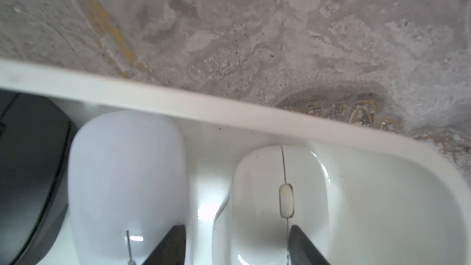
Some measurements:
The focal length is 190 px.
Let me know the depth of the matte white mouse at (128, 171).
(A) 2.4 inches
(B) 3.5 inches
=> B
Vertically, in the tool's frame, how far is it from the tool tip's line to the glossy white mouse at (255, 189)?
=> 0.8 inches up
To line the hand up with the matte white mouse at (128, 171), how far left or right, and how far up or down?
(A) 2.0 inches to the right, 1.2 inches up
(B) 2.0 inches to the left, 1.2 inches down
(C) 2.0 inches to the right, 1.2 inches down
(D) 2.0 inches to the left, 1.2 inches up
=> D
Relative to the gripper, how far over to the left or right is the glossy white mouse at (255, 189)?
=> 0.3 inches to the right
